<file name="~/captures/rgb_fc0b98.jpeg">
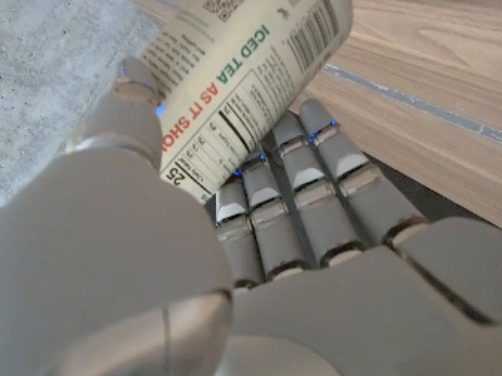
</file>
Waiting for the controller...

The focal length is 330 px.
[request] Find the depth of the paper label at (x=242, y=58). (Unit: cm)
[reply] Approx. 12.2 cm
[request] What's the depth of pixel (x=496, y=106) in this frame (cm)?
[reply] Approx. 24.4 cm
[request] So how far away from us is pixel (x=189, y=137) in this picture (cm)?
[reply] Approx. 12.5 cm
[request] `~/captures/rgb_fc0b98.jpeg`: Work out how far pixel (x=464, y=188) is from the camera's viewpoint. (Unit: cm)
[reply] Approx. 43.0 cm
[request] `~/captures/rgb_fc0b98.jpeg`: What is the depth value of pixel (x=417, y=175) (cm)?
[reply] Approx. 51.8 cm
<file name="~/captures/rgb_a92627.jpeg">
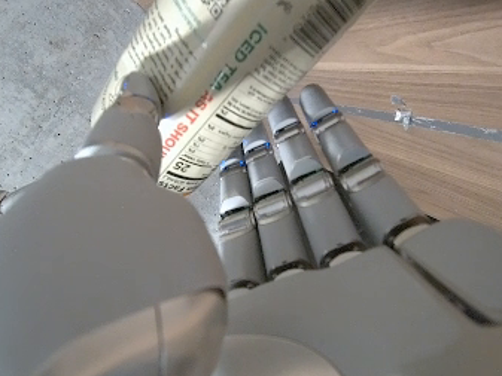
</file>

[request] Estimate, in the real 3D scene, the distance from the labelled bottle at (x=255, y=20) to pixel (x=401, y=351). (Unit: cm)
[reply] Approx. 9.6 cm
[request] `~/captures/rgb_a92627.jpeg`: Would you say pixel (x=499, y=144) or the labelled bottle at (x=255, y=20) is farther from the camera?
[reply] Pixel (x=499, y=144)
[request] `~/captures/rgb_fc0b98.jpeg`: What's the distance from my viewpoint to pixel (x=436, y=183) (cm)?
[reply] Approx. 49.0 cm
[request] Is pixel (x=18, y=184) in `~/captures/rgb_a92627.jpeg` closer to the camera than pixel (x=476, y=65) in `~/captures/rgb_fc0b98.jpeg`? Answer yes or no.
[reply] No
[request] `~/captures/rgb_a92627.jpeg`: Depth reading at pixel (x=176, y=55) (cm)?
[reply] Approx. 12.0 cm
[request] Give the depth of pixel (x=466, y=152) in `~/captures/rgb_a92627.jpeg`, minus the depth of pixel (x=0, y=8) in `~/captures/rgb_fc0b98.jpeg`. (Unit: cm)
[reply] -31.4 cm
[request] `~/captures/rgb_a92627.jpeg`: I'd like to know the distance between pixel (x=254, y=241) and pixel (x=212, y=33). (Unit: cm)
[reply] Approx. 6.7 cm
